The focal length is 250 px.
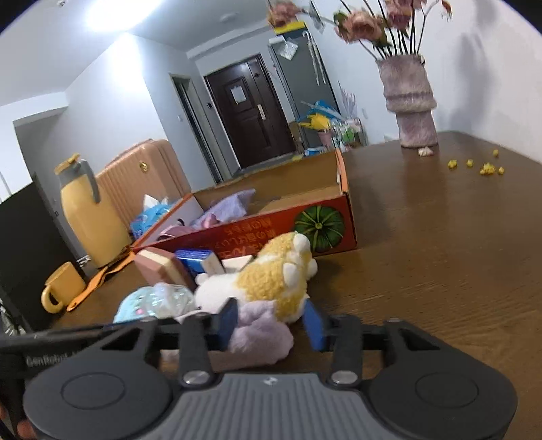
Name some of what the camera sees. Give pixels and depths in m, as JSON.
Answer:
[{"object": "yellow mug", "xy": [61, 288], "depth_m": 0.439}, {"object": "yellow jug", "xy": [91, 217], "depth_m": 0.532}]

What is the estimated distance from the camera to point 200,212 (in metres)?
0.54

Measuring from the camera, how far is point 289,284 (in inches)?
7.77

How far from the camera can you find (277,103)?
164.87 inches

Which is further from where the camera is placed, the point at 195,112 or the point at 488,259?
the point at 195,112

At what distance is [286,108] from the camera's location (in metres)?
4.21

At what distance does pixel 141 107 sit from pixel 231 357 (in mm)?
3154

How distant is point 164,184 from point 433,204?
641 millimetres

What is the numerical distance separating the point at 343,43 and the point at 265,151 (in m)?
3.45

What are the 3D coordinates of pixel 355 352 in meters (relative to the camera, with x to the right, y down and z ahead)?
(0.025, 0.033, 0.068)

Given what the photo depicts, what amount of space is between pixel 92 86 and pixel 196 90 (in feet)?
6.28

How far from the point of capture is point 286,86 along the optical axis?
8.535 ft

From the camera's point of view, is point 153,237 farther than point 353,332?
Yes

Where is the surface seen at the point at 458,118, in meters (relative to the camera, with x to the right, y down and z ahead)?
(0.571, -0.385, 0.540)

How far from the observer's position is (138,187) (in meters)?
0.64

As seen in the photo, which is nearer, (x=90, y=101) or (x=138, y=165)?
(x=138, y=165)

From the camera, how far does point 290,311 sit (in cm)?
20.2

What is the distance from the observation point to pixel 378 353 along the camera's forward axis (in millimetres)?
152
